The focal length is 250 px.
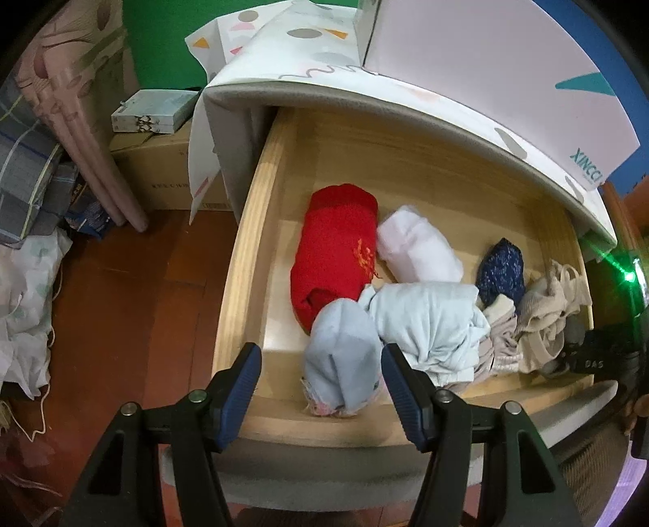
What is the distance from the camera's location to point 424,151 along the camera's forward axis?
0.26m

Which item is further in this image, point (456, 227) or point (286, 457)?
point (456, 227)

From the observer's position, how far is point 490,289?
219mm

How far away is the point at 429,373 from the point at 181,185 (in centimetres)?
56.3

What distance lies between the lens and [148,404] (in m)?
0.40

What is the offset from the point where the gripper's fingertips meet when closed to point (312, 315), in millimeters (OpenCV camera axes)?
(-5, -10, 34)

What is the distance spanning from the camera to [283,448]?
103mm

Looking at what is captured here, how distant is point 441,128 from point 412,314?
0.12 meters

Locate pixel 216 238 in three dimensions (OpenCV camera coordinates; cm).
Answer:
(-24.5, -9.4, 54.4)

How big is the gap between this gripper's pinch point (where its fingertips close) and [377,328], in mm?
48

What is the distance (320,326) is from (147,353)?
1.690 feet

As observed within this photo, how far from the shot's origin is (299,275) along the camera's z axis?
0.542 feet

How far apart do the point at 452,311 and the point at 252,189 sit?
0.16 meters

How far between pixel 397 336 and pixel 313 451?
9.0 centimetres

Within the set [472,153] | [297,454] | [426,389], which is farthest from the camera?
[472,153]

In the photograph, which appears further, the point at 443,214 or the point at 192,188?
the point at 443,214

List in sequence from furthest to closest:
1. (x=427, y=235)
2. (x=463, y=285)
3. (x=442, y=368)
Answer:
(x=427, y=235), (x=463, y=285), (x=442, y=368)

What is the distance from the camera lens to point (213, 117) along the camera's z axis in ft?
0.39

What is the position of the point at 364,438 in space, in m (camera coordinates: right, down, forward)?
(0.023, 0.084, 0.109)

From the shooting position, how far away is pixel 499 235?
266mm

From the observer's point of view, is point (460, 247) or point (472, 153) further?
point (460, 247)

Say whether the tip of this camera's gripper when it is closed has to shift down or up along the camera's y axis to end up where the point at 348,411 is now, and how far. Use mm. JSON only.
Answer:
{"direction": "down", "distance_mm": 35}

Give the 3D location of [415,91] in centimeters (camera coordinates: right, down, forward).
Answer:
(6.1, -12.0, 11.7)

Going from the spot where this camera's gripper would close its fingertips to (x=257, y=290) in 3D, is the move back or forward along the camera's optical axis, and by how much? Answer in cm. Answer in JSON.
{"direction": "forward", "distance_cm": 2.7}

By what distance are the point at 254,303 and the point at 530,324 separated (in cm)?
25.3

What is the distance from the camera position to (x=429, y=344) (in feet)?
0.51

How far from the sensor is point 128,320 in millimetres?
453
